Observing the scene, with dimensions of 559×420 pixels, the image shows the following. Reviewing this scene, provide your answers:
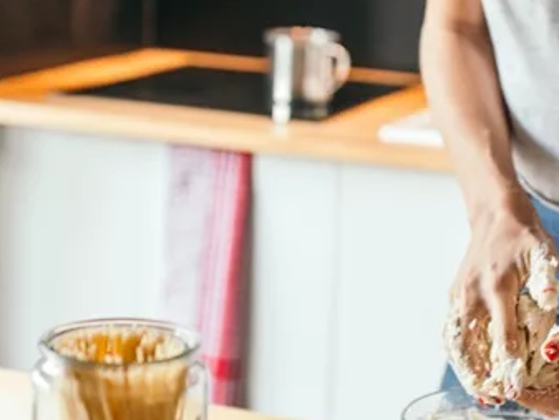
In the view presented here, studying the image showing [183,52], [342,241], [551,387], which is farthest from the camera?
[183,52]

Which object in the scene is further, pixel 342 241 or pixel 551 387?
pixel 342 241

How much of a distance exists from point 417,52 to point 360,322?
0.67 m

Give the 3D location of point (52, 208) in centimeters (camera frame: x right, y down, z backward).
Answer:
(-36, 0, -247)

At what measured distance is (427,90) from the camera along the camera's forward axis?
61.3 inches

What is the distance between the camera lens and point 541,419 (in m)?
1.30

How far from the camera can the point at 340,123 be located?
7.73ft

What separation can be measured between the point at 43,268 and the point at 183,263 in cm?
26

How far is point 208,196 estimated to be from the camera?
2.33 m

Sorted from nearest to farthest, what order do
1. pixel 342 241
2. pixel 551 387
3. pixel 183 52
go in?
pixel 551 387 < pixel 342 241 < pixel 183 52

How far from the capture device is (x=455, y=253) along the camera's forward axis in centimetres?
220

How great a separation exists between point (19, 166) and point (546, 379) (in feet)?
4.62

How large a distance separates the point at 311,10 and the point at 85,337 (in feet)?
6.69

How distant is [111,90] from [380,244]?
1.93 feet

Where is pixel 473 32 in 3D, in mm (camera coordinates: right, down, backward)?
(191, -174, -1521)

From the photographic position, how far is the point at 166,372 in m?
0.83

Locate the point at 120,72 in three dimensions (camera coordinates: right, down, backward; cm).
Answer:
(-28, -25, -279)

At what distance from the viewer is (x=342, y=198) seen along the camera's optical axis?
7.44 feet

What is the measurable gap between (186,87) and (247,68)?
10.7 inches

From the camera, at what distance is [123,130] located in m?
2.37

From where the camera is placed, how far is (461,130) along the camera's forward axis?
1460mm

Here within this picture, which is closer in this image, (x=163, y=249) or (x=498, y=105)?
(x=498, y=105)

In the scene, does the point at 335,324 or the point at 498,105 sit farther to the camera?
the point at 335,324
